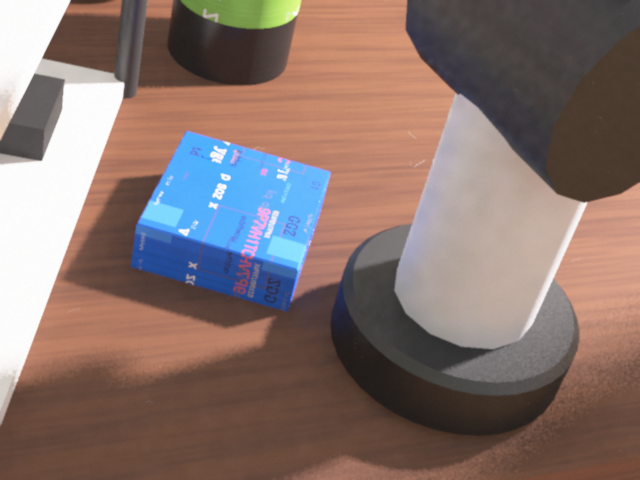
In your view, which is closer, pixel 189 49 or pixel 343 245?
pixel 343 245

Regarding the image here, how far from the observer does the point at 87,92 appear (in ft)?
2.10

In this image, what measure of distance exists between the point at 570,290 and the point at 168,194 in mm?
219

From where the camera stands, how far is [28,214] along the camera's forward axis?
555 mm

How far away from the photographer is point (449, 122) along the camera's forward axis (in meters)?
0.47

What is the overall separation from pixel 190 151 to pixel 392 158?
0.446 feet

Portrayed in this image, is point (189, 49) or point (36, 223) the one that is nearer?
point (36, 223)

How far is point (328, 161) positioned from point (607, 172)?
244 millimetres

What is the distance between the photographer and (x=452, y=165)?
1.543 ft

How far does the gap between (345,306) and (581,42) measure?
180 millimetres

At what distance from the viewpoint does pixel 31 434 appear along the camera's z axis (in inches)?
18.52

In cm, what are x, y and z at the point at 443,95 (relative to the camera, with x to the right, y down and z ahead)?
(7.9, -9.2, 73.6)

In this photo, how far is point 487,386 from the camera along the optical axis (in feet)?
1.63

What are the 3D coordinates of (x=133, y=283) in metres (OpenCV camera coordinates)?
(-0.089, 0.021, 0.549)

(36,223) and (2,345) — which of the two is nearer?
(2,345)

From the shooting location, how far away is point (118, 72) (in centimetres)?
65.3

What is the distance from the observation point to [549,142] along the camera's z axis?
405 millimetres
